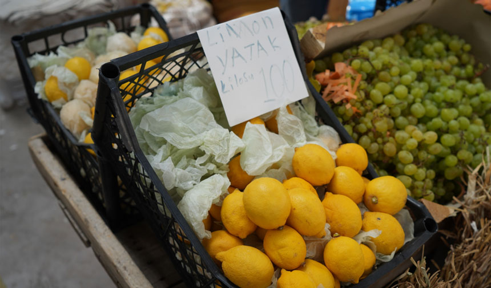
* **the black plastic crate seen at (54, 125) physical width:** 28.0 cm
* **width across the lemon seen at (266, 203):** 6.5 cm
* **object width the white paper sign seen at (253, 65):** 14.5 cm
